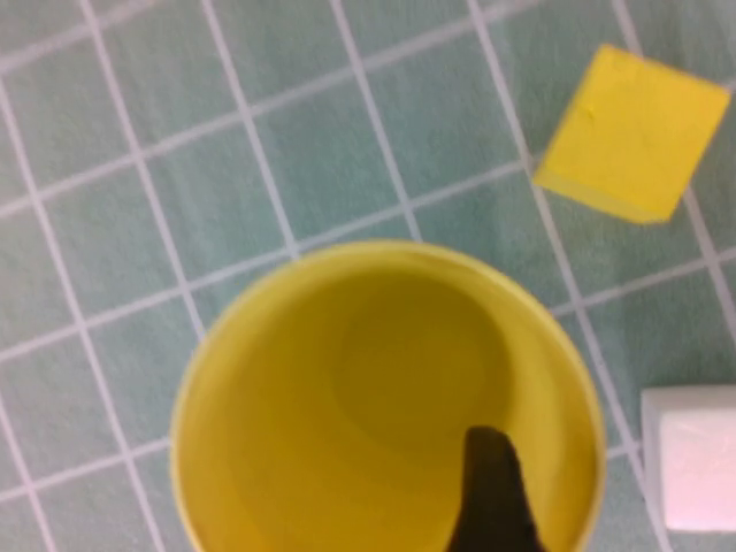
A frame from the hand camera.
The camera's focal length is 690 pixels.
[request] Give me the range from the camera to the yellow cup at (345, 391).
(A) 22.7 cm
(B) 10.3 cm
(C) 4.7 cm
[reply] A
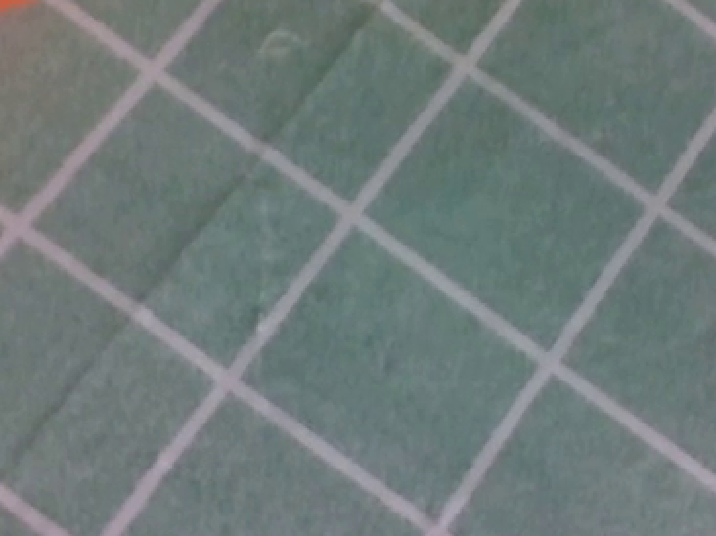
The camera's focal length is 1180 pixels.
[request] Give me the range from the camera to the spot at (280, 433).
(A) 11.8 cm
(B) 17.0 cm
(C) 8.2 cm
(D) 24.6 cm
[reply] D
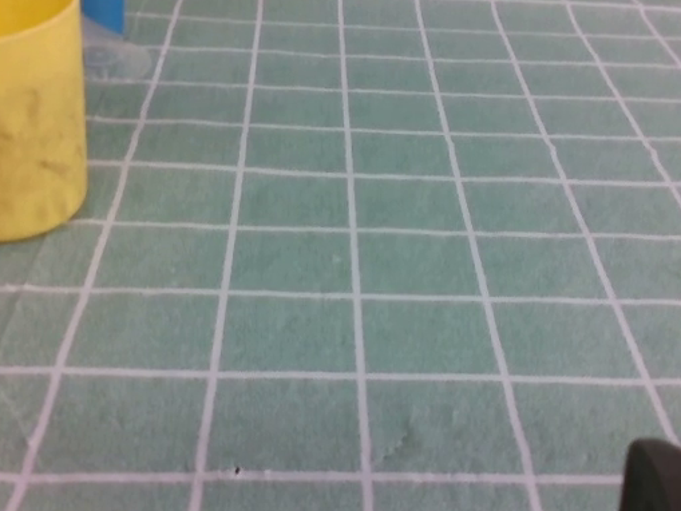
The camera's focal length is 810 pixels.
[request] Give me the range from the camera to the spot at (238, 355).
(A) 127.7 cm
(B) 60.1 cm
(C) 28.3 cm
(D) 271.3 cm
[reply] C
